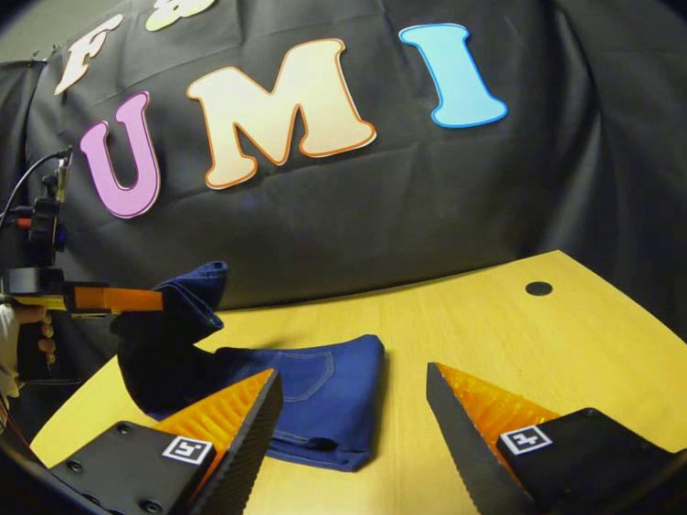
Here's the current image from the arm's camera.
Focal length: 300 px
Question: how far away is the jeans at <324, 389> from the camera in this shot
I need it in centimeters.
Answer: Around 34 cm.

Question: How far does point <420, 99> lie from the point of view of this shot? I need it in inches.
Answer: 19 in or so.

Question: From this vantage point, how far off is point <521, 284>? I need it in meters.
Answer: Somewhere near 0.50 m.

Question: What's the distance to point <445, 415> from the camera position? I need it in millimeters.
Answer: Looks like 112 mm.

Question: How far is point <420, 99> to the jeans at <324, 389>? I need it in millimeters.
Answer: Estimated: 591 mm.

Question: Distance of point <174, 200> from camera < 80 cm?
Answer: Yes.

